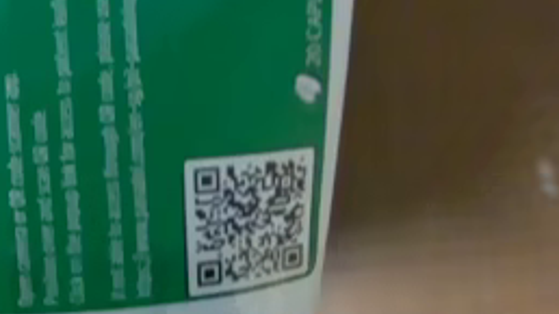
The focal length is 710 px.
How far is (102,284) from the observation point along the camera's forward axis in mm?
68

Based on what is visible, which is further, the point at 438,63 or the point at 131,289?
the point at 438,63

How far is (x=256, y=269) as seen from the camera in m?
0.07

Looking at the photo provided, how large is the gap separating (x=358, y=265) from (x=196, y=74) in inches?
2.32

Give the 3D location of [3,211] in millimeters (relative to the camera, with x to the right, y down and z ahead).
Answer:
(-26, 5, 64)

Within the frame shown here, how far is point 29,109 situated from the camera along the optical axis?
0.06 meters

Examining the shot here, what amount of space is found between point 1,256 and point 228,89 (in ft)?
0.09

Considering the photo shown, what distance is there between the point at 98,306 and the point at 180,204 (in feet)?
0.04

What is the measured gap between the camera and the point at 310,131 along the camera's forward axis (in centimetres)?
6.9

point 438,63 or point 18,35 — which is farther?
point 438,63

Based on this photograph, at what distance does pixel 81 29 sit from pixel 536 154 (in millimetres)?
75

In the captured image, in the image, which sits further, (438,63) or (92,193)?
(438,63)

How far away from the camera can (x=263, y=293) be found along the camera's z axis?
0.238 ft

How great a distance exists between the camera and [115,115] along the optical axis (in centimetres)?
6.4

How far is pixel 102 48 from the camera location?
6.2cm

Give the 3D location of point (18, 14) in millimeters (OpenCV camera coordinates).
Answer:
(-23, -13, 60)

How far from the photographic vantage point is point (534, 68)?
0.11 meters

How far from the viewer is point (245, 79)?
6.5 centimetres

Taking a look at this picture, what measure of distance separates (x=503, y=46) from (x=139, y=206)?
0.06m

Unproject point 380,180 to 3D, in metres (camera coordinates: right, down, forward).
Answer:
(0.014, 0.003, 0.109)
